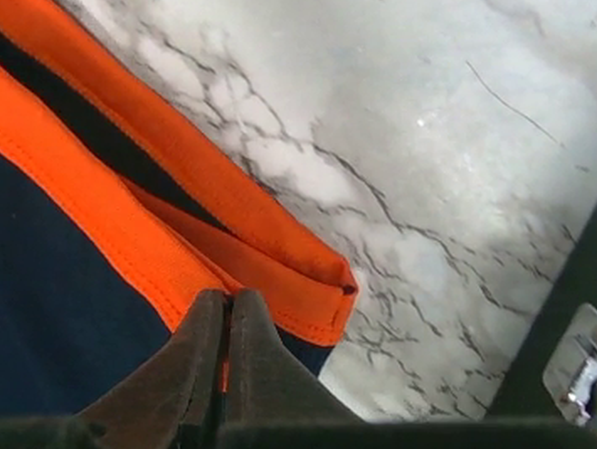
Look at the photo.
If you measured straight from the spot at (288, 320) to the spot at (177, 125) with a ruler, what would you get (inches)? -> About 2.5 inches
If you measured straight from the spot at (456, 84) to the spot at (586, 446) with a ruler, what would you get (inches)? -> About 6.5 inches
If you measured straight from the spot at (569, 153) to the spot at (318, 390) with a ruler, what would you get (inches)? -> About 5.4 inches
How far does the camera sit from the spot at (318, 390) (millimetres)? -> About 89 millimetres
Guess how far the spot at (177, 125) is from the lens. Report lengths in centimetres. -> About 19.0 centimetres
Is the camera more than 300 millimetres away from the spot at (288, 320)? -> No
